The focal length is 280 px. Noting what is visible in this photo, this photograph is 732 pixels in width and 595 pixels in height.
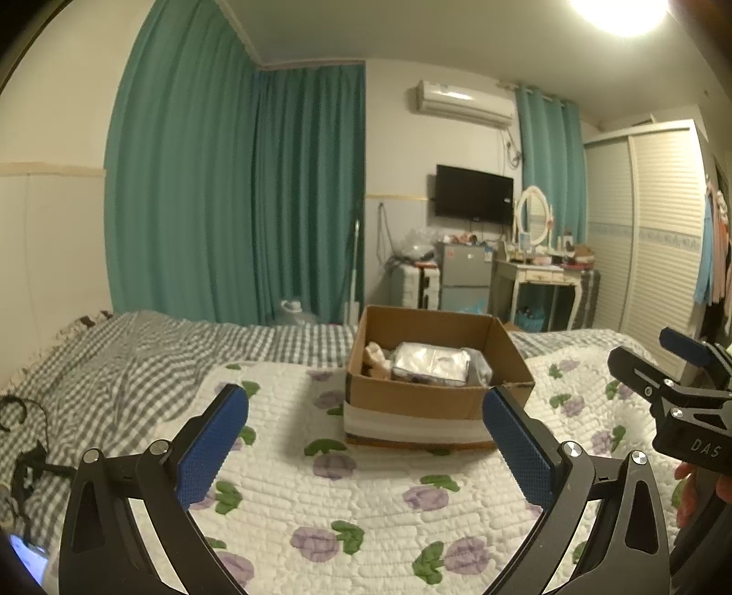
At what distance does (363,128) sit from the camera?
1.949 m

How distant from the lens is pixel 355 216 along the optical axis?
2.197m

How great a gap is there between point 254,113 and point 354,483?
2.515 m

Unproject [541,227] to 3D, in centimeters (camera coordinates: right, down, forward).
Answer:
(159.4, -71.9, 208.4)

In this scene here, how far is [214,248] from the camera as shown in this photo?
1.485 meters

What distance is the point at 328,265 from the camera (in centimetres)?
227.0

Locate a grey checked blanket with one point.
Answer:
[115,366]

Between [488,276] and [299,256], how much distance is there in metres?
1.482

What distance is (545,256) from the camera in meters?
1.965

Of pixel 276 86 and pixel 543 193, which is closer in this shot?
pixel 276 86

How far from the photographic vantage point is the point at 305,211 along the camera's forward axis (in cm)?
213.9

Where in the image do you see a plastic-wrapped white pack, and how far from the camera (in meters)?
(433, 364), 0.287 meters

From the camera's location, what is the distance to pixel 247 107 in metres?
1.644

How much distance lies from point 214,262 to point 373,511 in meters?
1.621

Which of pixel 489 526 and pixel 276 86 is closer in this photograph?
pixel 489 526

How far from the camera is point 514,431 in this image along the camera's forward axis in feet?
0.246

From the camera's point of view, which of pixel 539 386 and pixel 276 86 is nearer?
pixel 539 386

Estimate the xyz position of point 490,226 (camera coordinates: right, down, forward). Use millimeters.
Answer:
(1070, -683, 2145)

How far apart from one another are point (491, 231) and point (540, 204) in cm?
57.7

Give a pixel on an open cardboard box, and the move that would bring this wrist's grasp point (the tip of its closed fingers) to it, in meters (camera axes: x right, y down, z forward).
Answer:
(414, 396), offset (0.052, 0.055, 0.141)
